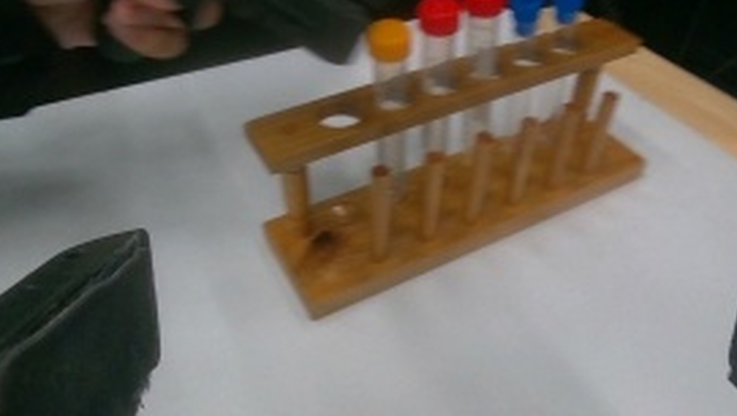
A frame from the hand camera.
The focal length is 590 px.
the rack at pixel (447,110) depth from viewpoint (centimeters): 30.6
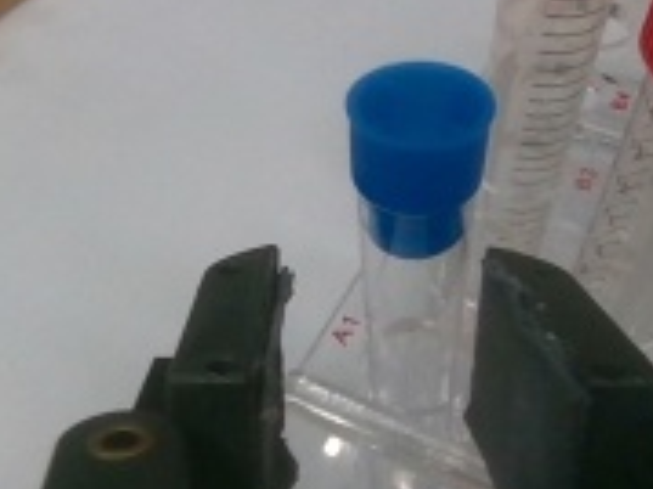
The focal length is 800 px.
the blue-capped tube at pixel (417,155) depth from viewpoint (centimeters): 8.5
